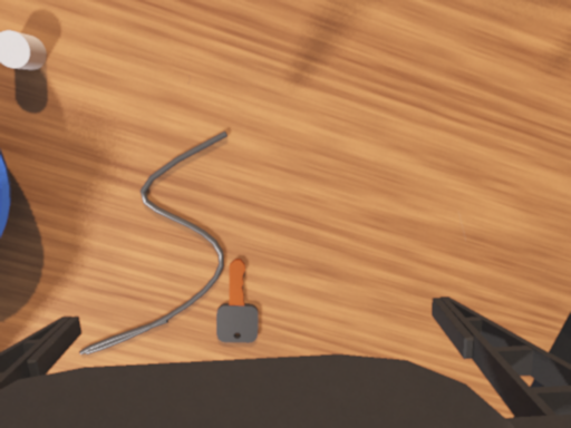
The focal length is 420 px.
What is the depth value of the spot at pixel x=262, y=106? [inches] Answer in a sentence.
The spot at pixel x=262, y=106 has a depth from the camera of 8.1in.

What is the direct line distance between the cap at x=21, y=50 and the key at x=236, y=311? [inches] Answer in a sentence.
The segment joining the cap at x=21, y=50 and the key at x=236, y=311 has a length of 6.3in.

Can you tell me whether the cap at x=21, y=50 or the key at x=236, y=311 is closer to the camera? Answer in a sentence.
The cap at x=21, y=50 and the key at x=236, y=311 differ in depth, and the closer of them is the cap.

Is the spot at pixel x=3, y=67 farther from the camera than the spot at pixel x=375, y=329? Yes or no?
No

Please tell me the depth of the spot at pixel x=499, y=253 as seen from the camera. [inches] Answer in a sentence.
The distance from the camera to the spot at pixel x=499, y=253 is 9.1in.

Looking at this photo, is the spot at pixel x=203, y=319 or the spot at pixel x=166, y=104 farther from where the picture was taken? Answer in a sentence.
Of the pair the spot at pixel x=203, y=319 and the spot at pixel x=166, y=104, the one farther out is the spot at pixel x=203, y=319.

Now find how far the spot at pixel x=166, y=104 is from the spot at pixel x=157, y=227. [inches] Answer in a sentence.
The spot at pixel x=157, y=227 and the spot at pixel x=166, y=104 are 2.5in apart.

